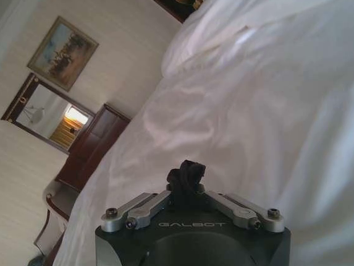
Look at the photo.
far object the spot at pixel (263,74) vs the spot at pixel (9,43): the spot at pixel (9,43)
range to the spot at pixel (35,96): 3.2 m
the spot at pixel (123,194) or the spot at pixel (28,90) farther away: the spot at pixel (28,90)
camera-to-spot at pixel (11,243) distance: 3.4 m
the spot at pixel (11,243) distance from the spot at pixel (263,74): 4.3 m
distance camera to the spot at pixel (200,46): 0.8 m
